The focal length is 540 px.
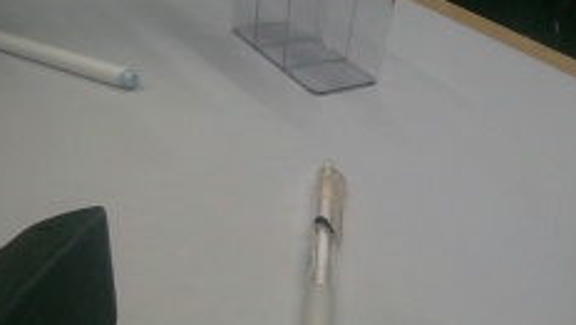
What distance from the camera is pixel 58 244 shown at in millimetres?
74

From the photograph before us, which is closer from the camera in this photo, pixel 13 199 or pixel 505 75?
pixel 13 199

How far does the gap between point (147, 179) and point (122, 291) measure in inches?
2.98

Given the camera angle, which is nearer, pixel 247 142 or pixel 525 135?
pixel 247 142

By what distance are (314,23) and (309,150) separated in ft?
0.314

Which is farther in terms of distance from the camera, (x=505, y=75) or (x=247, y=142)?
(x=505, y=75)

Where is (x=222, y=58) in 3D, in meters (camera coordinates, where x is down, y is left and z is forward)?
(-0.077, 0.049, 0.408)

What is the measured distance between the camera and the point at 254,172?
292 mm

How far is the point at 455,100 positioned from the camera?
1.300 feet

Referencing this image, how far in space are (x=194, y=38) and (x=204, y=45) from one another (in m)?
0.015

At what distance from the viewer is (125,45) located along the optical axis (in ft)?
1.334

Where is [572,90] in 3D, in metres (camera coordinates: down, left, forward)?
(-0.058, -0.229, 0.435)

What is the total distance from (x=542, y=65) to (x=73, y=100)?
385mm

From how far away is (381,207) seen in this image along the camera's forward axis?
0.279 m

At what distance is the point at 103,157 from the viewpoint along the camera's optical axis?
0.288 meters

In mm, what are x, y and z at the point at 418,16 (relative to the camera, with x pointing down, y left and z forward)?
(-146, -131, 549)

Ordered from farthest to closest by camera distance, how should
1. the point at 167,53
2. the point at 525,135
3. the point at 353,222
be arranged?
1. the point at 167,53
2. the point at 525,135
3. the point at 353,222

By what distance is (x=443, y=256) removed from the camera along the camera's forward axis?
252mm

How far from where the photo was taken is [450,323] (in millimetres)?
219

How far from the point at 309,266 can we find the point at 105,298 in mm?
158

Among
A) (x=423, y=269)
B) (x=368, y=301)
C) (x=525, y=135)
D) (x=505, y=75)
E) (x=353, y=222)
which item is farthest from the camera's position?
(x=505, y=75)

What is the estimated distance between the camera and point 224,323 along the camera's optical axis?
20.6cm

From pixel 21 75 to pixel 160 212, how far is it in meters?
0.165
